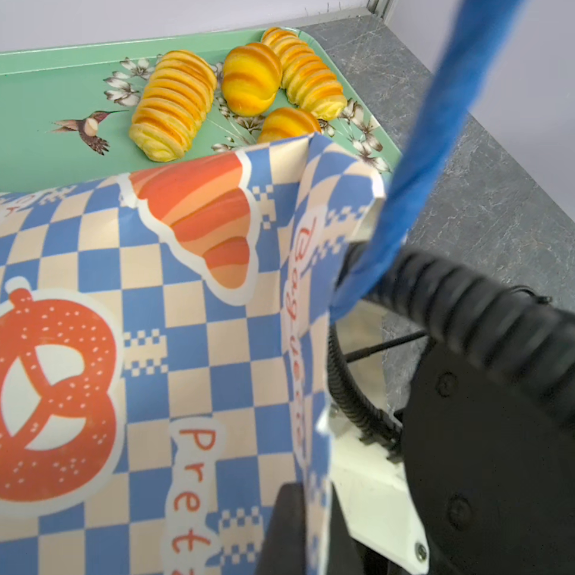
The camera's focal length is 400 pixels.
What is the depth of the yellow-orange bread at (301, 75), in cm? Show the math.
True size ≈ 13.9 cm
Edge pixels: (265, 33), (336, 115)
Apparent size = √((336 − 265)² + (115 − 33)²) = 108 px
Distance = focal length × true size / apparent size = 400 × 13.9 / 108 = 51.5 cm
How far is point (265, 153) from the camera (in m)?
0.141
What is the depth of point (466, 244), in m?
0.501
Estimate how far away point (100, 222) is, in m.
0.156
